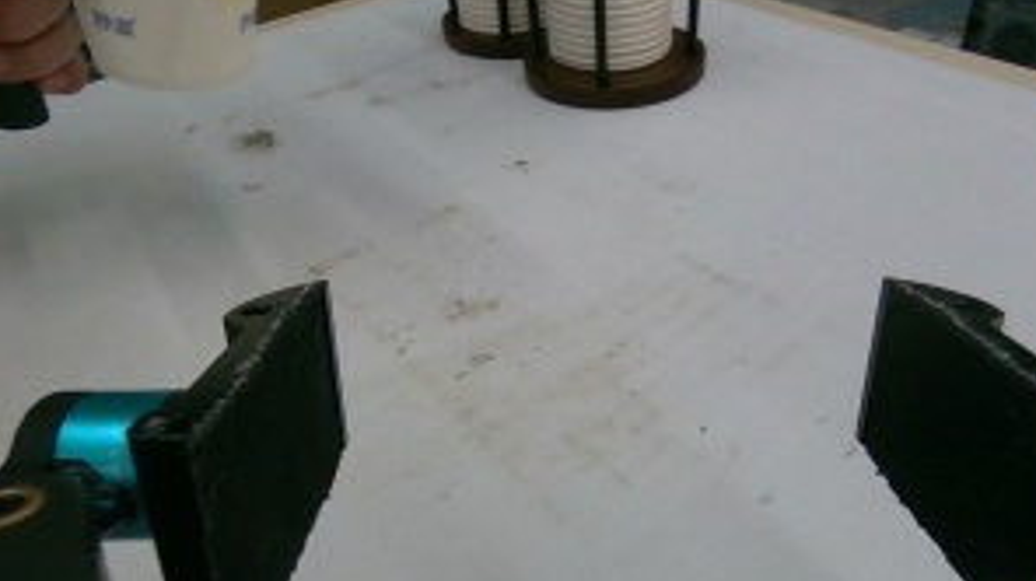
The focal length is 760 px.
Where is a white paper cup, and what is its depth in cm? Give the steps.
Pixel: (169, 19)
Endpoints: (82, 21), (253, 21)
Span in the image = 253 − 82 = 171 px
True span ≈ 5.4 cm
Depth = focal length × true span ÷ span in the image = 760 × 5.4 ÷ 171 = 24.0 cm
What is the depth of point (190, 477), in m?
0.070
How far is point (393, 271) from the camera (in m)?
0.320
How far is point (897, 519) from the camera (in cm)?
21.1
